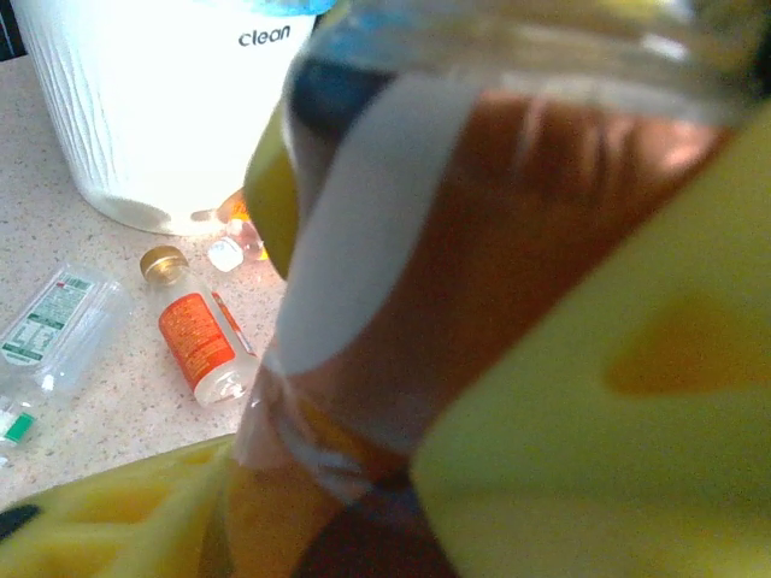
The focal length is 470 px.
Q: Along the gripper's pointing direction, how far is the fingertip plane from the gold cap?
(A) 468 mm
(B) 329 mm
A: (B)
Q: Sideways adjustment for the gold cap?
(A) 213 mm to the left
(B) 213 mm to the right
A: (A)
